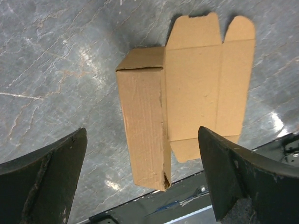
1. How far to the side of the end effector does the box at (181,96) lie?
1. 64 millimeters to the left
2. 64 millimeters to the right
2
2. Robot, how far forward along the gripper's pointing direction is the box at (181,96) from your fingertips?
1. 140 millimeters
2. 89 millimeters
1
